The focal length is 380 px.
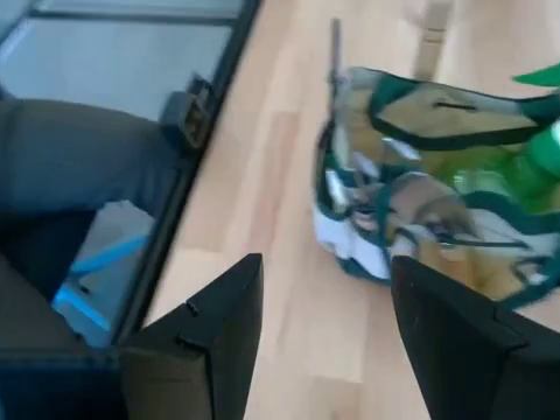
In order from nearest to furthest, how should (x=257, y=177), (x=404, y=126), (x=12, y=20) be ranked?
(x=404, y=126) < (x=257, y=177) < (x=12, y=20)

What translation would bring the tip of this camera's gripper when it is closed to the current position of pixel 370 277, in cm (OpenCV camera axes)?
(5.9, 3.7, 20.0)

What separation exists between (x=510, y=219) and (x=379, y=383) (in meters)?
0.16

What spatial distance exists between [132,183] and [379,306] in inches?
25.27

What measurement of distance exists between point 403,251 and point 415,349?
16.2 cm

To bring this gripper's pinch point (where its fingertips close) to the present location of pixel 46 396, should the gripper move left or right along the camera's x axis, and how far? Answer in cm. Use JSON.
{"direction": "left", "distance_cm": 3.6}

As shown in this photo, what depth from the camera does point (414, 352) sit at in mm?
89

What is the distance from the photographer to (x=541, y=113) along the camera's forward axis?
0.809 ft

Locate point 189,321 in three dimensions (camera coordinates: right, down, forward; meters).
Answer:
(-0.016, 0.020, 0.067)

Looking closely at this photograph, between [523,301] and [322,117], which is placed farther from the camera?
[322,117]

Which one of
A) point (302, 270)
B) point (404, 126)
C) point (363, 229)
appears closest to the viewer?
point (363, 229)

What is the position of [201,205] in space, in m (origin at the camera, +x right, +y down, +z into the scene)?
(-0.079, -0.004, 0.388)

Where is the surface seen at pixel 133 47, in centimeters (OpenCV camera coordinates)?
(-67.9, -75.6, 177.8)

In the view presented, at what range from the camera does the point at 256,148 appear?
0.41m

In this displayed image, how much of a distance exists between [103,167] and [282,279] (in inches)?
22.86

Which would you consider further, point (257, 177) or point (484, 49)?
point (484, 49)

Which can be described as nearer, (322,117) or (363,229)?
(363,229)

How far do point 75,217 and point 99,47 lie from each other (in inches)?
51.16

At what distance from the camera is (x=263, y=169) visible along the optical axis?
15.70 inches

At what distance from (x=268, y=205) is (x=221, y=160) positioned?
81 mm

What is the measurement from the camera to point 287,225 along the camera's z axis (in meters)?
0.36

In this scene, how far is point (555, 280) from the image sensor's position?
7.17 inches

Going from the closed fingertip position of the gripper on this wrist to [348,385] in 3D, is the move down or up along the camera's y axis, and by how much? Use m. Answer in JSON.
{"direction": "down", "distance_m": 0.118}

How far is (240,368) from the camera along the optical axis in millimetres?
80

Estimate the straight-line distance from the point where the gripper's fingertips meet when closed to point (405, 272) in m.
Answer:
0.02

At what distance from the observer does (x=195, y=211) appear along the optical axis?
38.5cm

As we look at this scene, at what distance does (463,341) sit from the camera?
0.223 ft
